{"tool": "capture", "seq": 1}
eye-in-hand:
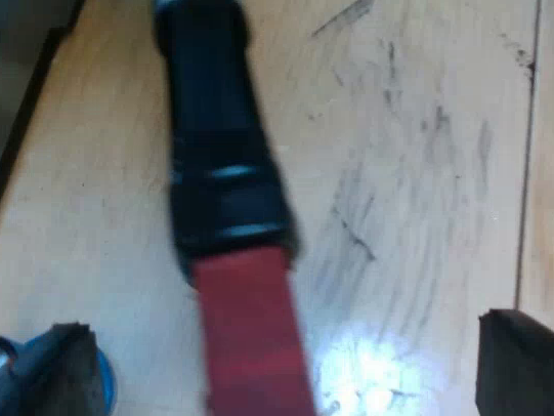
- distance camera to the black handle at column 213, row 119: 0.137m
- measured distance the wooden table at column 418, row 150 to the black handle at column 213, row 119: 0.188m
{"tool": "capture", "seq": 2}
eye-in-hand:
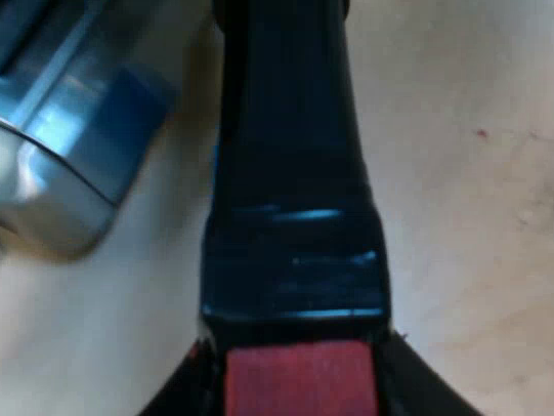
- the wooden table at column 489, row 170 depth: 0.253m
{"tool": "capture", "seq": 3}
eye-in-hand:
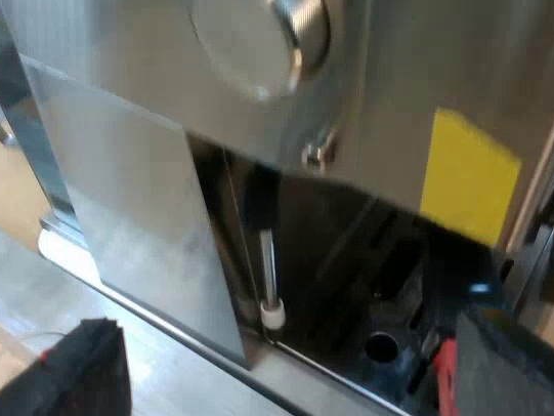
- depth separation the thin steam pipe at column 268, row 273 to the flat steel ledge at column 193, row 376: 0.046m
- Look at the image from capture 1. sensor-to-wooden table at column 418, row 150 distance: 0.305m
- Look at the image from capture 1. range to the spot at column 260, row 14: 0.342m
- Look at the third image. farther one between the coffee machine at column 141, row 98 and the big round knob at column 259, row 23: the coffee machine
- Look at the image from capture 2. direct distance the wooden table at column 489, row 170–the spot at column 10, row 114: 0.179m
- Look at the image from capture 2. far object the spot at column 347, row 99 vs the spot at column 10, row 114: the spot at column 10, row 114
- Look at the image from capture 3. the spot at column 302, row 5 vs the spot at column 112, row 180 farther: the spot at column 112, row 180
